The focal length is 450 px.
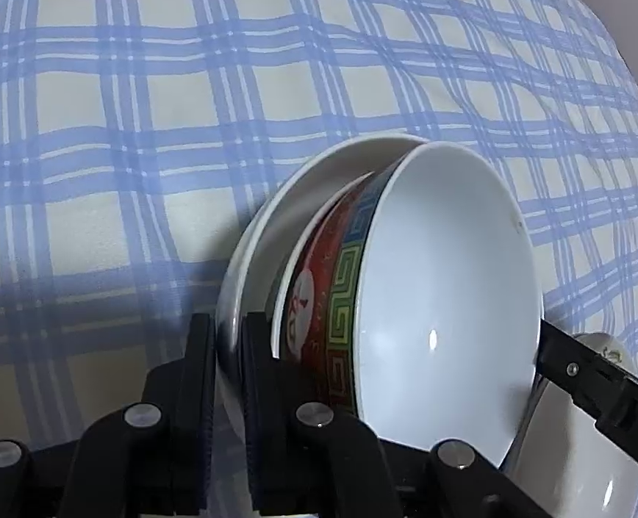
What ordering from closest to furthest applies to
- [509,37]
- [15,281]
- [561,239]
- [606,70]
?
[15,281] → [561,239] → [509,37] → [606,70]

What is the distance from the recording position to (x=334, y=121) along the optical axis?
0.207m

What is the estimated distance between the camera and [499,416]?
16.3 cm

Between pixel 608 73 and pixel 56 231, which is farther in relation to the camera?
pixel 608 73

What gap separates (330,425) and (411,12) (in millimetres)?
278

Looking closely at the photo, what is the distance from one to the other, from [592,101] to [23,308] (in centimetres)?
48.7

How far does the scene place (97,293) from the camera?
14.5cm

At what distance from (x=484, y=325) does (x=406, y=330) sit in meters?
0.034

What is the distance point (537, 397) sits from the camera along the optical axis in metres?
0.192

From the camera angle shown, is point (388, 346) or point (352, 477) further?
point (388, 346)

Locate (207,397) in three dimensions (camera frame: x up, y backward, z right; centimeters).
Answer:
(-2.9, -8.8, -2.2)

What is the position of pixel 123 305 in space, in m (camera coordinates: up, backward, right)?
(-0.017, -0.148, -0.068)

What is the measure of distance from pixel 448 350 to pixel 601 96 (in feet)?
1.275

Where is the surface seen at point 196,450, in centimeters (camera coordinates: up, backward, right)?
(-3.5, -7.5, -2.1)

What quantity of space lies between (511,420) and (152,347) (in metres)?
0.139

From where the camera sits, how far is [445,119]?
24.3 centimetres

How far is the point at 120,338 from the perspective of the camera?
0.145 m

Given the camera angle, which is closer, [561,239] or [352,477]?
[352,477]

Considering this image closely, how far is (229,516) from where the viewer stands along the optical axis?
0.149 metres

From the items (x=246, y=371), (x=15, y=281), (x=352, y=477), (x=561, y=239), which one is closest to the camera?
(x=352, y=477)

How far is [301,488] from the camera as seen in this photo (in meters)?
0.072

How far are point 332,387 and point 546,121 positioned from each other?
29.4 centimetres

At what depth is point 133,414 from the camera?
78 mm
